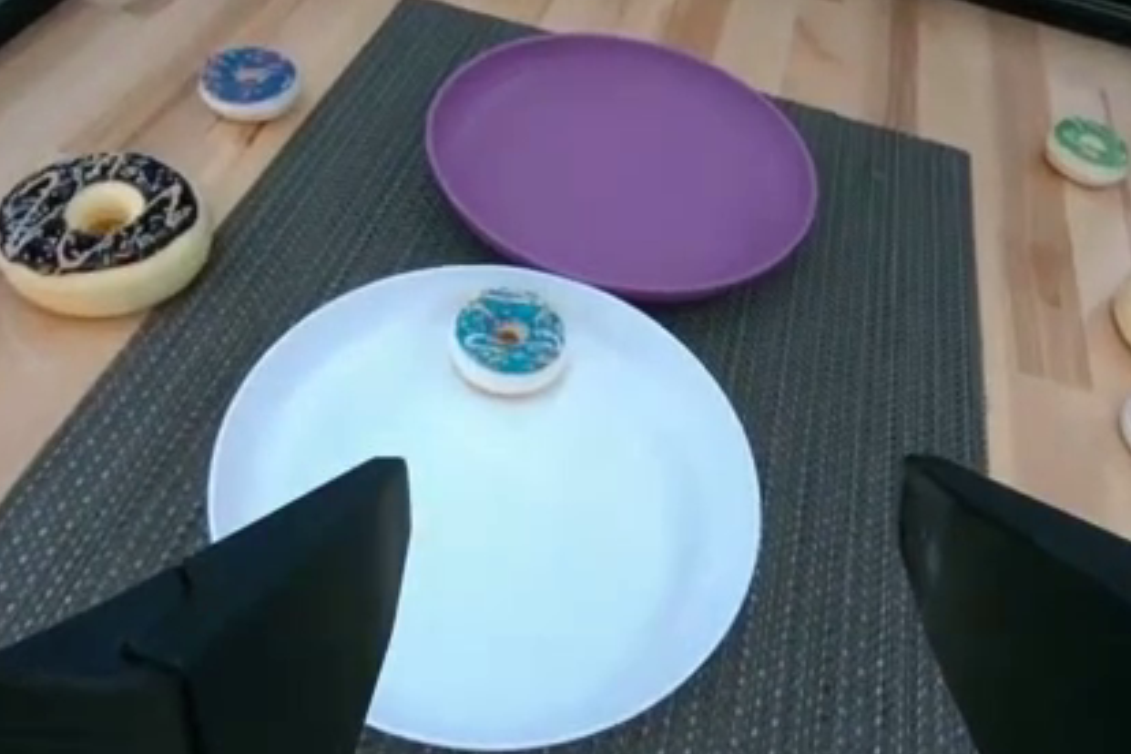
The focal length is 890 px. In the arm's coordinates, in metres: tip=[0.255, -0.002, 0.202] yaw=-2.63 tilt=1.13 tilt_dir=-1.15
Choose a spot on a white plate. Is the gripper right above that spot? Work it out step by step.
White plate: pixel (583, 484)
Where the gripper would land: below the image
Error right in the image: about 0.025 m
Error up in the image: about 0.139 m
Image right, in the arm's axes = (cos(yaw), sin(yaw)) = (cos(-2.63), sin(-2.63)) = (-0.872, -0.490)
Image up, in the arm's axes = (-sin(yaw), cos(yaw)) = (0.490, -0.872)
Move = error right * image right + error up * image up = 0.025 * (-0.872, -0.490) + 0.139 * (0.490, -0.872) = (0.046, -0.133) m
Goal = tip + move = (0.255, -0.002) + (0.046, -0.133) = (0.301, -0.135) m
Distance to move = sqrt(0.046^2 + (-0.133)^2) = 0.141 m
Lined up (within 0.02 m)? 0.141 >= 0.02, so no
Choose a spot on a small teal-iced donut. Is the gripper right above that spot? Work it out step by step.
Small teal-iced donut: pixel (509, 334)
Where the gripper would land: below the image
Error right in the image: about -0.009 m
Error up in the image: about 0.194 m
Image right, in the arm's axes = (cos(yaw), sin(yaw)) = (cos(-2.63), sin(-2.63)) = (-0.872, -0.490)
Image up, in the arm's axes = (-sin(yaw), cos(yaw)) = (0.490, -0.872)
Move = error right * image right + error up * image up = -0.009 * (-0.872, -0.490) + 0.194 * (0.490, -0.872) = (0.103, -0.165) m
Goal = tip + move = (0.255, -0.002) + (0.103, -0.165) = (0.358, -0.167) m
Distance to move = sqrt(0.103^2 + (-0.165)^2) = 0.195 m
Lined up (within 0.02 m)? 0.195 >= 0.02, so no
